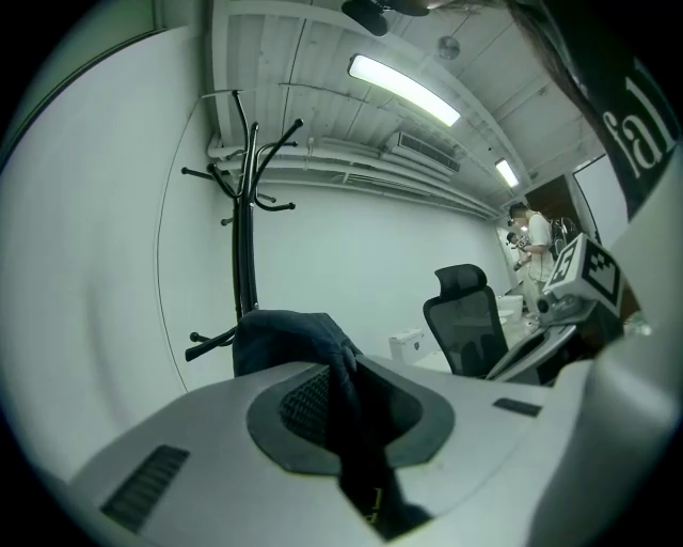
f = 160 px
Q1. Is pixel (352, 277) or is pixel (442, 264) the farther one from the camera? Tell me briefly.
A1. The farther one is pixel (442, 264).

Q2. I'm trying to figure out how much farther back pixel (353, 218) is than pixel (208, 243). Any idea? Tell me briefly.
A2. Pixel (353, 218) is 2.3 feet farther back.

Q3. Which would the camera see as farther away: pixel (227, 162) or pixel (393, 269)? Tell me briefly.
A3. pixel (393, 269)

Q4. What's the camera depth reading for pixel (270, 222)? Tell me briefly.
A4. Roughly 5.3 feet from the viewpoint.

